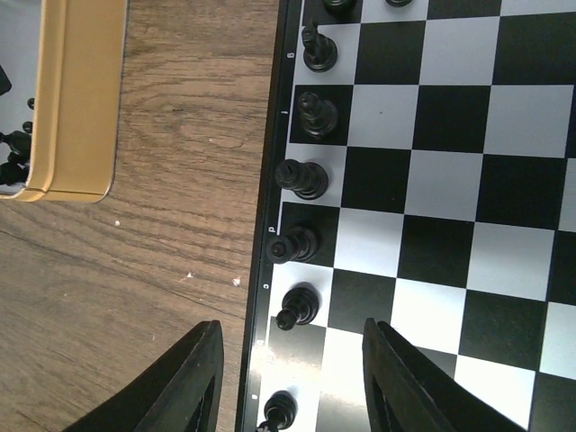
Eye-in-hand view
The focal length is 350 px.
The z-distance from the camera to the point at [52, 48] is 19.6 centimeters.
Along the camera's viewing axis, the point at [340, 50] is 18.1 centimeters out.
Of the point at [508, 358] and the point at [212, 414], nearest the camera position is the point at [212, 414].
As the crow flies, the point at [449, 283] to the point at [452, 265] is 0.9 centimeters.
